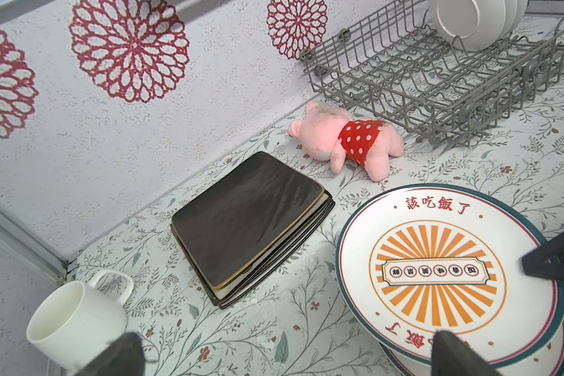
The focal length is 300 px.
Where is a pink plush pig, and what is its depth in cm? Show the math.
Location: (336, 138)
Endpoints: (335, 173), (352, 119)
Size in the image = √((352 − 335)² + (173 − 119)²) = 57 px
True size ≈ 9.2 cm
Depth = focal length × true size / size in the image = 300 × 9.2 / 57 = 48.4 cm
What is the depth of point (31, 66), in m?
0.529
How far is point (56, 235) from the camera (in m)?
0.654
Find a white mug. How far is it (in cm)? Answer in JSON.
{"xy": [78, 320], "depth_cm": 39.0}
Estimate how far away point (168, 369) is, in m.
0.385
